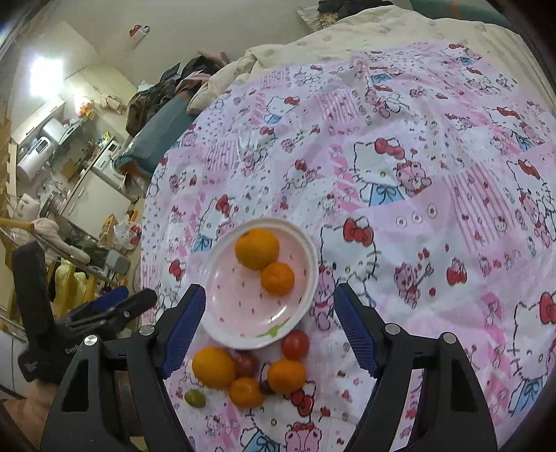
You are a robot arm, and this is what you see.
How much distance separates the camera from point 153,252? Approximately 0.487 m
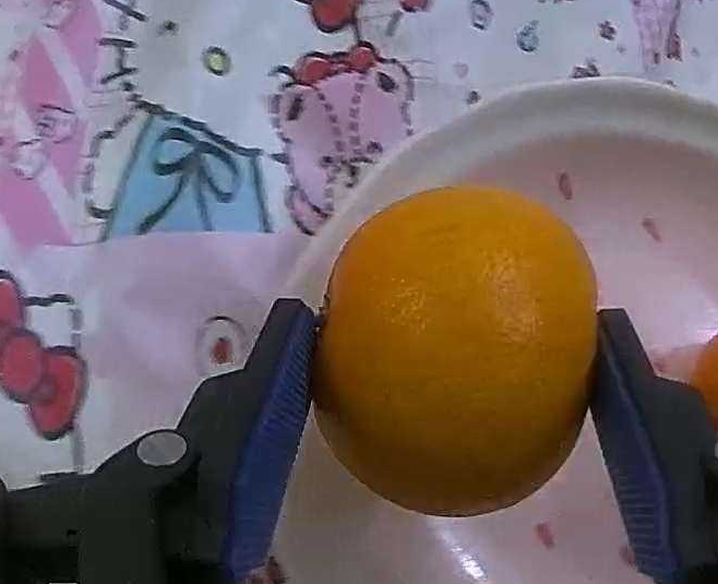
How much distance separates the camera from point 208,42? Approximately 0.201 m
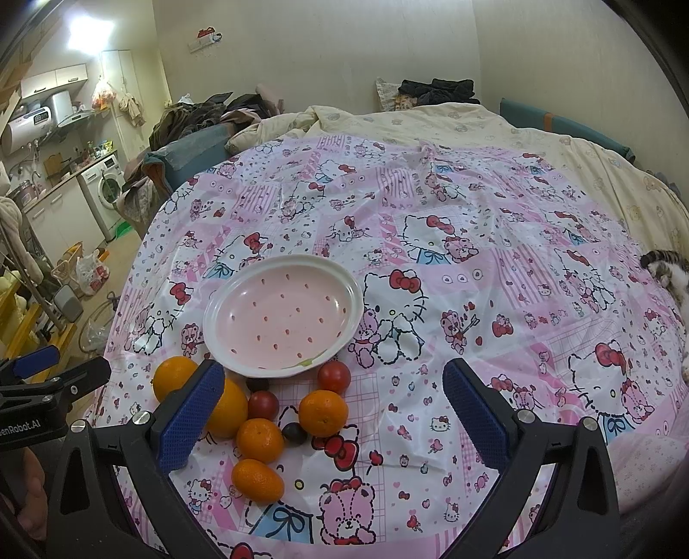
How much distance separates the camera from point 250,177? Approximately 0.614 m
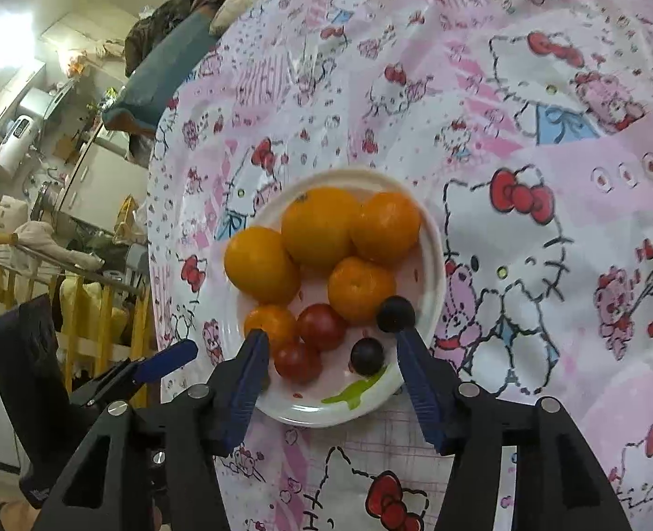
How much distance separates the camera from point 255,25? Approximately 0.418 m
